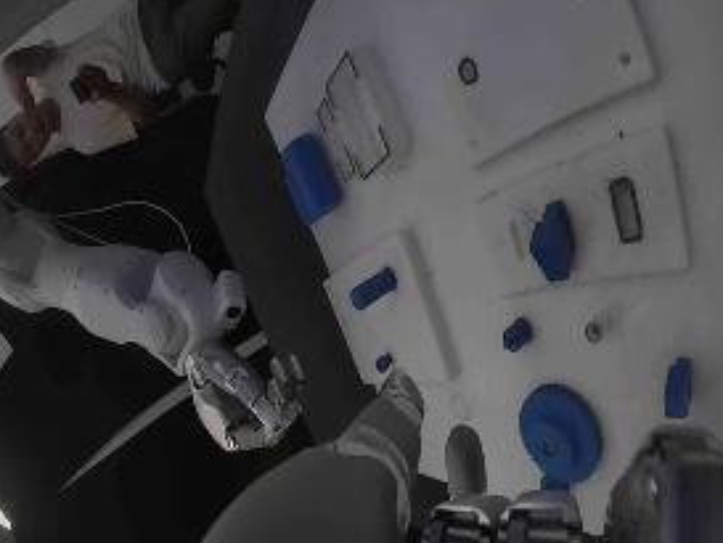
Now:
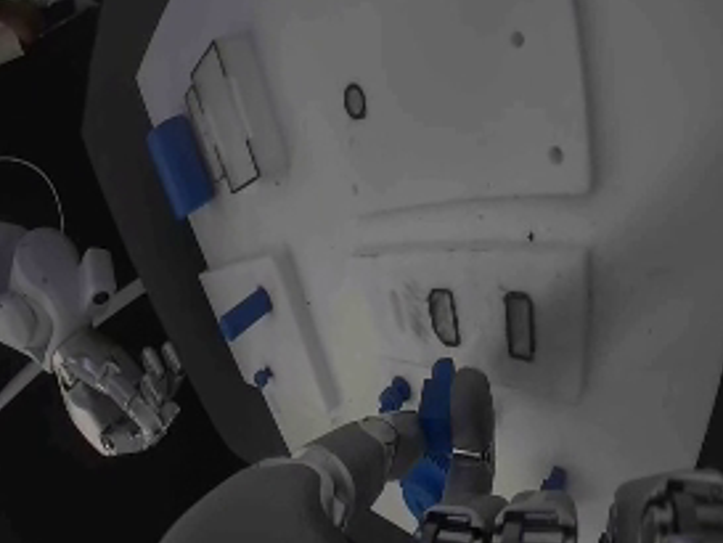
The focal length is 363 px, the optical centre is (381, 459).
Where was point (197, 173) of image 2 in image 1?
[326, 180]
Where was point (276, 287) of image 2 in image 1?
[401, 261]
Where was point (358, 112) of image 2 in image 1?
[471, 79]
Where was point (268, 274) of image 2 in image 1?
[394, 250]
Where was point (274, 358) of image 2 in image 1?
[396, 339]
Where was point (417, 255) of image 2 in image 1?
[531, 180]
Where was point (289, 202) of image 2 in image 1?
[413, 181]
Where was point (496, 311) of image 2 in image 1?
[604, 203]
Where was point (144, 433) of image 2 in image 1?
[266, 429]
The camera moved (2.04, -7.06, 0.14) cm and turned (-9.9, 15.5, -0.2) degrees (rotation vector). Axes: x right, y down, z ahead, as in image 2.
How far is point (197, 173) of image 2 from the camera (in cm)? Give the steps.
In image 1: (326, 180)
Lens distortion: too large to triangulate
Depth by eye ≈ 21.7 cm
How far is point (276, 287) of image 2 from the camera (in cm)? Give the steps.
In image 1: (401, 261)
Lens distortion: too large to triangulate
Depth by eye ≈ 23.1 cm
